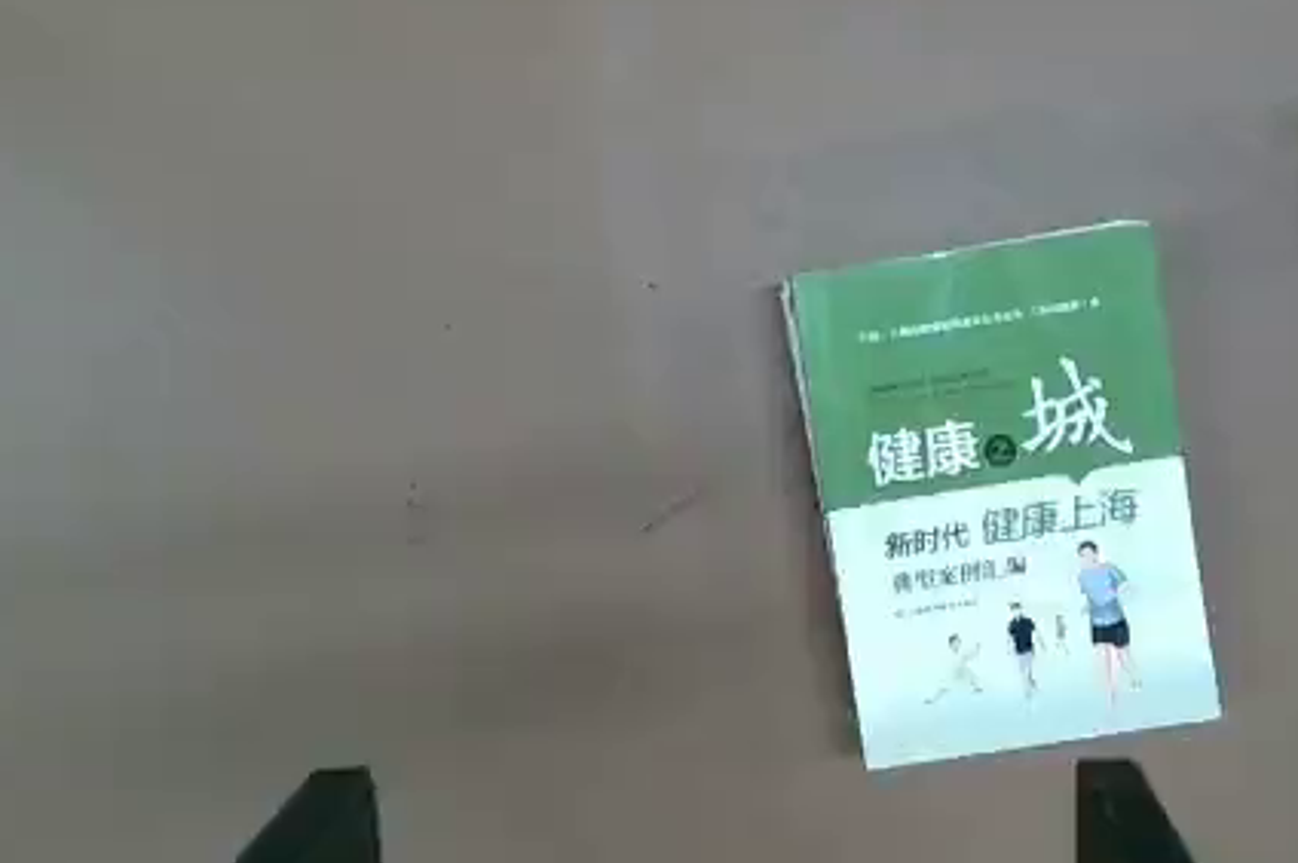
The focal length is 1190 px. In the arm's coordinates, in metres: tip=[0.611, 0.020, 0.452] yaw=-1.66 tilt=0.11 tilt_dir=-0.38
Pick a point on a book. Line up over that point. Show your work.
Book: at (987, 387)
Where the gripper would land: (760, 457)
Error right in the picture ≈ 0.107 m
Error up in the picture ≈ 0.037 m
Picture right, in the arm's axes = (cos(yaw), sin(yaw)) = (cos(-1.66), sin(-1.66)) = (-0.089, -0.996)
Picture up, in the arm's axes = (-sin(yaw), cos(yaw)) = (0.996, -0.089)
Move = error right × picture right + error up × picture up = 0.107 × (-0.089, -0.996) + 0.037 × (0.996, -0.089) = (0.027, -0.110) m
New position = tip + move = (0.611, 0.020) + (0.027, -0.110) = (0.638, -0.090) m
Length of the move = √(0.027² + (-0.110)²) = 0.113 m
Lined up before the move (within 0.02 m)? 0.113 ≥ 0.02, so no
